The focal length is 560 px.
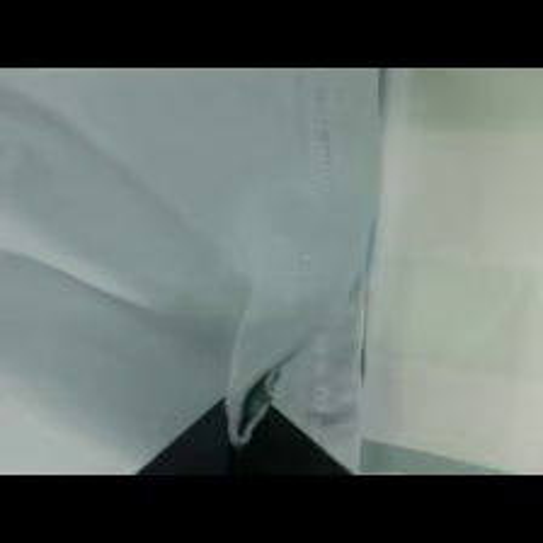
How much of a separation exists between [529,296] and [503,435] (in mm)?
63

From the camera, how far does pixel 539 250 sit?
17.8 centimetres

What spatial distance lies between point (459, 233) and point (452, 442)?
0.094 m

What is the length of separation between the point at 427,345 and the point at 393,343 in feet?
0.042

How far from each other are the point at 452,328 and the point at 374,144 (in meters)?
0.074

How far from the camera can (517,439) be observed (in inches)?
8.53

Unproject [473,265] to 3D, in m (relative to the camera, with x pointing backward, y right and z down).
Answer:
(-0.189, 0.081, -0.012)

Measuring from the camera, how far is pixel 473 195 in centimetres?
17.9

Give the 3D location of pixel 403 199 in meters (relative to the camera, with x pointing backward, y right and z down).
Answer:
(-0.189, 0.057, -0.035)

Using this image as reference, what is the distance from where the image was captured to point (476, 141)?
0.171 meters

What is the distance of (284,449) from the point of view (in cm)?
14.5

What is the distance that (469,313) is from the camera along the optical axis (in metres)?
0.199

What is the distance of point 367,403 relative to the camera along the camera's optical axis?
0.785 ft

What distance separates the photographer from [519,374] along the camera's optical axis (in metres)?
0.202

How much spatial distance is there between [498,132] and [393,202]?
0.038m

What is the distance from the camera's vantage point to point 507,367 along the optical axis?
0.203m

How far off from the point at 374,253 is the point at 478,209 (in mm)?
38

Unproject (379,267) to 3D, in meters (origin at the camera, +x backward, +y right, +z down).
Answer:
(-0.205, 0.053, -0.013)
